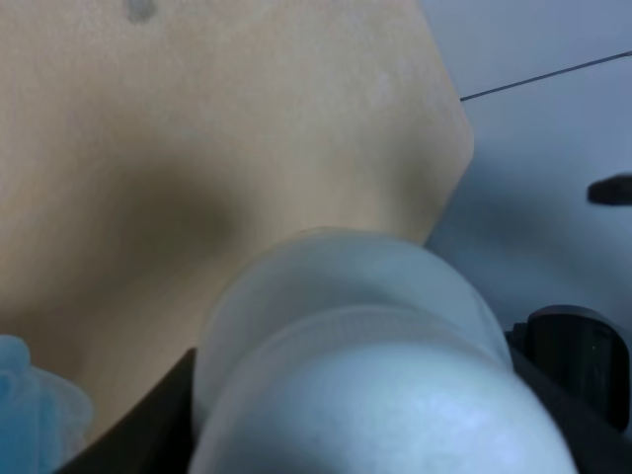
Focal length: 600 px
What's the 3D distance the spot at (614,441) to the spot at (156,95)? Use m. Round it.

approximately 0.32 metres

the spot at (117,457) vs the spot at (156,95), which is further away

the spot at (156,95)

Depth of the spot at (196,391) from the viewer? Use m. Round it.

approximately 0.10 metres

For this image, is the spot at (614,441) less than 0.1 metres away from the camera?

yes

